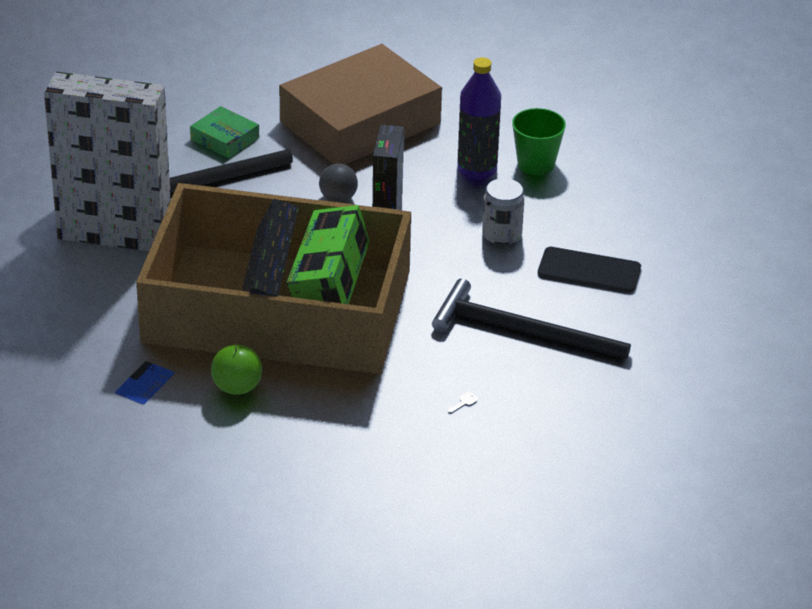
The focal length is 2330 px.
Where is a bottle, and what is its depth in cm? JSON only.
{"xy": [479, 123], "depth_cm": 390.1}
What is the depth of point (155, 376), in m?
3.561
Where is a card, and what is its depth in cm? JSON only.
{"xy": [144, 382], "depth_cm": 354.9}
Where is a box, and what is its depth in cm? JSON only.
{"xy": [270, 250], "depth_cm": 356.6}
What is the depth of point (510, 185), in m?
3.802
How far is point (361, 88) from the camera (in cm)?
404.1
